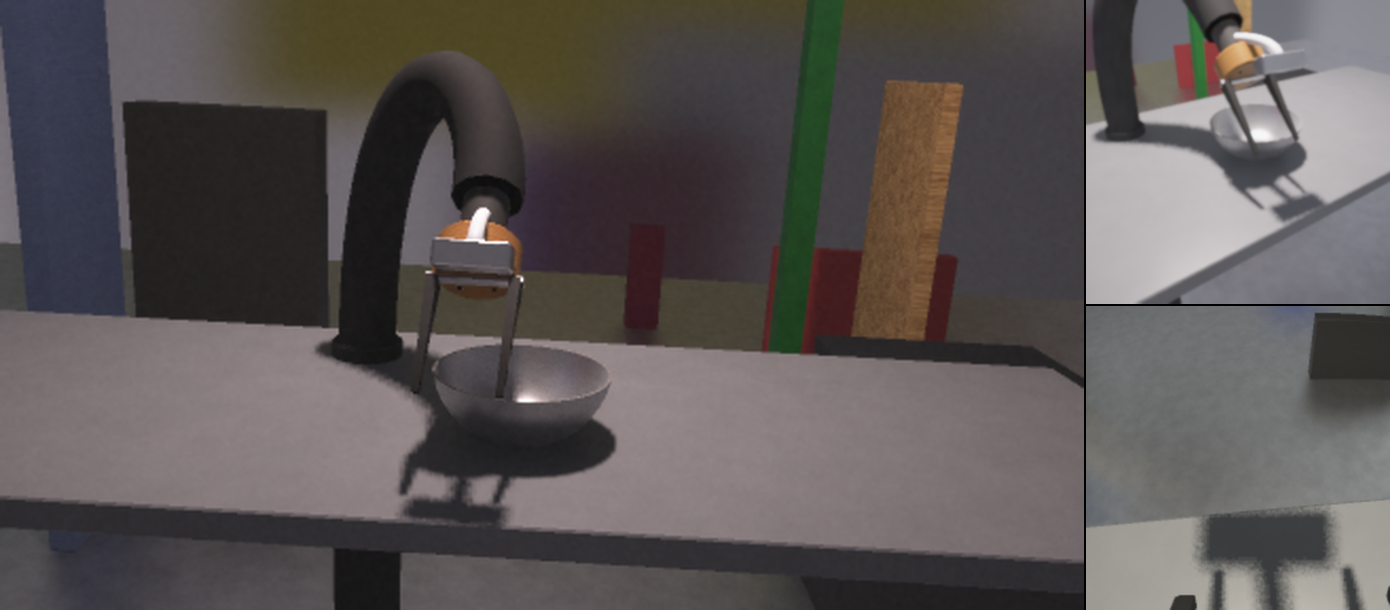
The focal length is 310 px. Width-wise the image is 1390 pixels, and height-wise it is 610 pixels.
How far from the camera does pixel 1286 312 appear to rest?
172.7 cm

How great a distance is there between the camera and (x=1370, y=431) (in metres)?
1.22

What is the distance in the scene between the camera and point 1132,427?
4.447 feet

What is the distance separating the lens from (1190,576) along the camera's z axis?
18.7 cm

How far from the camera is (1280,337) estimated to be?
5.206ft

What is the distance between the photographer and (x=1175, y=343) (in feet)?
5.41

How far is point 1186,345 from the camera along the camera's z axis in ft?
5.34
